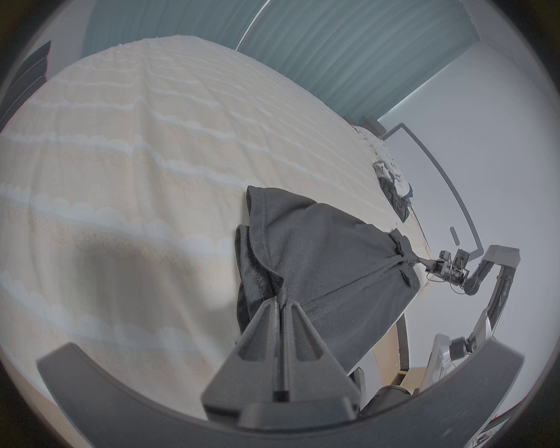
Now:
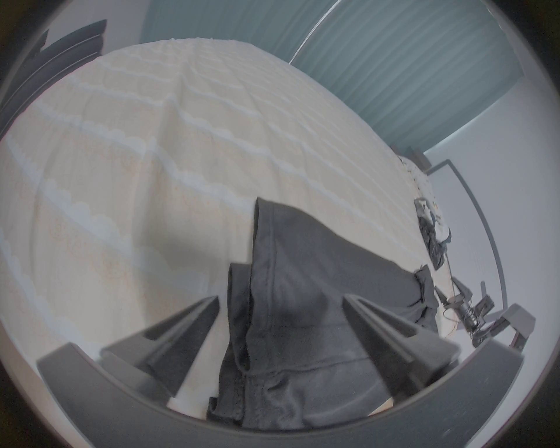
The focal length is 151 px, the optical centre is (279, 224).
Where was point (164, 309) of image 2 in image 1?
[182, 270]
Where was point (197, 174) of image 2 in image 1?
[181, 161]
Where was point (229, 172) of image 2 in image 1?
[207, 156]
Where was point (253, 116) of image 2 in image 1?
[215, 107]
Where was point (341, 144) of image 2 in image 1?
[296, 121]
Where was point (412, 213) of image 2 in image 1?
[372, 175]
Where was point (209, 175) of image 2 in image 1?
[191, 160]
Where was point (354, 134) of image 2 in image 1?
[307, 110]
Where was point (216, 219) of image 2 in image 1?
[207, 193]
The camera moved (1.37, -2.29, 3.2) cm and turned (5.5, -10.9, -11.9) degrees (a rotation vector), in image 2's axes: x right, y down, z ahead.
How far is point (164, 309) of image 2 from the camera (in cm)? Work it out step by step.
In image 1: (182, 270)
Lens distortion: too large to triangulate
Estimated depth ≈ 7.2 cm
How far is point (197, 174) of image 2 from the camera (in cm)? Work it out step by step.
In image 1: (181, 161)
Lens distortion: too large to triangulate
Estimated depth ≈ 12.1 cm
